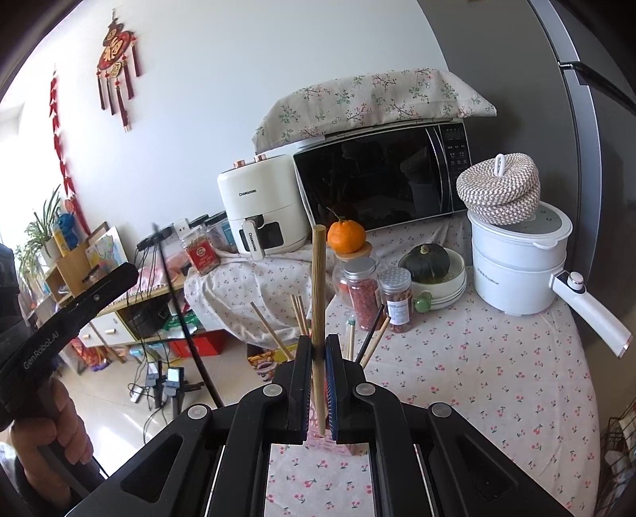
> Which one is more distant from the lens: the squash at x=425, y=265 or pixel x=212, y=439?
The farther one is the squash at x=425, y=265.
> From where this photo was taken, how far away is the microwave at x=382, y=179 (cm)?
Approximately 54.5 cm.
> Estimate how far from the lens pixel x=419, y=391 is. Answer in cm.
That's 34.0 cm.
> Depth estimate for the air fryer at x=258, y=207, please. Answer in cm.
Maybe 64.4 cm.
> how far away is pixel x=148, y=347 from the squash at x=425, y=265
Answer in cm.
That's roughly 119.8 cm.
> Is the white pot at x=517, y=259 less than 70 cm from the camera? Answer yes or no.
Yes
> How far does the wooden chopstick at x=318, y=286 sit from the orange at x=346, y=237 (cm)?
Approximately 38.2 cm.
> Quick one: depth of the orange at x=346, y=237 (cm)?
Close to 49.8 cm.
